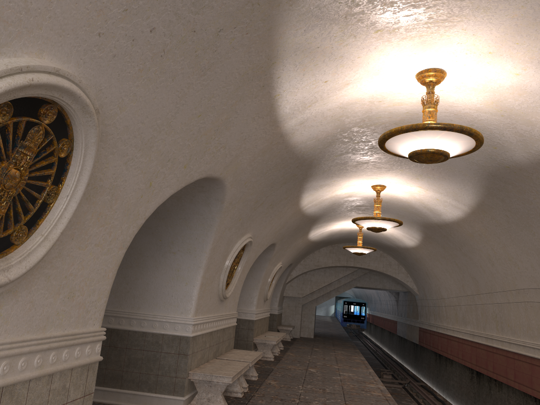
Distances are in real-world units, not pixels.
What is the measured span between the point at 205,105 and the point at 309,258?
1555cm

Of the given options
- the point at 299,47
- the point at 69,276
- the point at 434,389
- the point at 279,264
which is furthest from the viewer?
the point at 434,389

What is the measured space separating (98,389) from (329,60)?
5.23 m

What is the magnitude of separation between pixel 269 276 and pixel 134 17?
11368mm

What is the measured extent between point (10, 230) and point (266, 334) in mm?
11974

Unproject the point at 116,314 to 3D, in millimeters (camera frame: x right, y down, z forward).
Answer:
(-2153, 1567, 6571)

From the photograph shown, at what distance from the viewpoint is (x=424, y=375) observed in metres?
17.7

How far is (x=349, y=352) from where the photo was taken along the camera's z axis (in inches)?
626

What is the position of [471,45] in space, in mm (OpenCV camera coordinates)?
(1832, -1429, 4259)

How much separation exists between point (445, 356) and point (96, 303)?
1374 cm

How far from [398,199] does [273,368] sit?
4.78 m

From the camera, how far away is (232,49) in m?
3.43

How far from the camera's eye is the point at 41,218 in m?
2.74

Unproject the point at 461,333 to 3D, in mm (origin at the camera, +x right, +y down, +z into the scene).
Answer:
(5280, 3610, 12882)

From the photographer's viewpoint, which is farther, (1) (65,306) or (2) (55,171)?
(1) (65,306)

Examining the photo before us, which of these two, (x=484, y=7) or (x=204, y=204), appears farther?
(x=204, y=204)

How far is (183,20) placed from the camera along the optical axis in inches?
112

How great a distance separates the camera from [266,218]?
334 inches

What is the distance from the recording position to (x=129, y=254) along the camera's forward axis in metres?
6.63

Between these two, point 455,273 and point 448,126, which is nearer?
point 448,126

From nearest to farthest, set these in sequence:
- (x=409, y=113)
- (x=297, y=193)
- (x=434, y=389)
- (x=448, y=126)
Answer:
(x=448, y=126), (x=409, y=113), (x=297, y=193), (x=434, y=389)

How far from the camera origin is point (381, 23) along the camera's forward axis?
3913 millimetres

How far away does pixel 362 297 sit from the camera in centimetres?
4450
